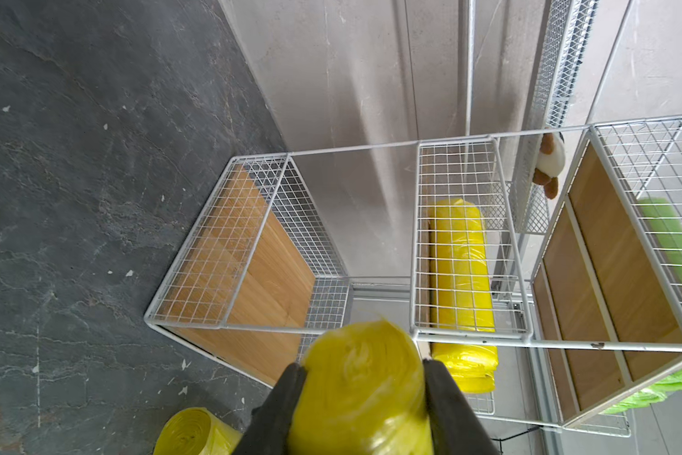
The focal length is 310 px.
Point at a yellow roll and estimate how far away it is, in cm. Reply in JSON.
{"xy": [358, 440], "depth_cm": 7.0}
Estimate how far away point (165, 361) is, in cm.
29.3
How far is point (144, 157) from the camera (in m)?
0.28
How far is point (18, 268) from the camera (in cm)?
19.3
